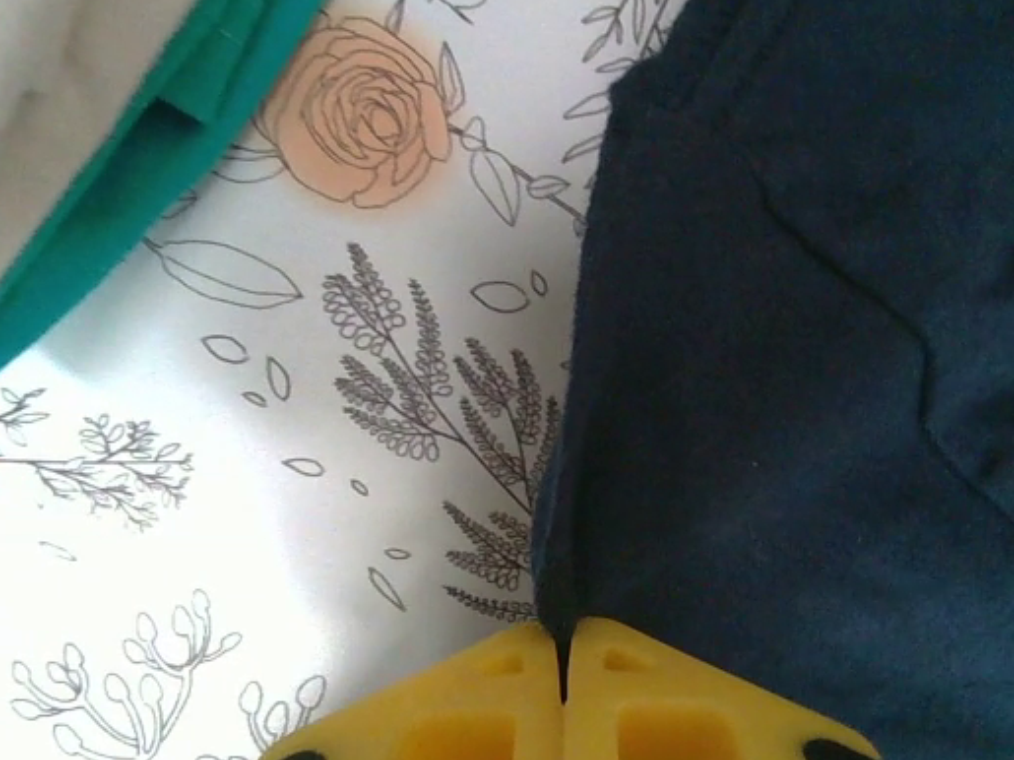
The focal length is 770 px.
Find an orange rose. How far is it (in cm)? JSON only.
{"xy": [355, 123], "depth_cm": 11.4}
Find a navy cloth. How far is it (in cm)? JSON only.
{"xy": [863, 461], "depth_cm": 11.7}
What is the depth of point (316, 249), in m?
0.12
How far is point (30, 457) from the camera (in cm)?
11.3
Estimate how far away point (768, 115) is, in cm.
11.1
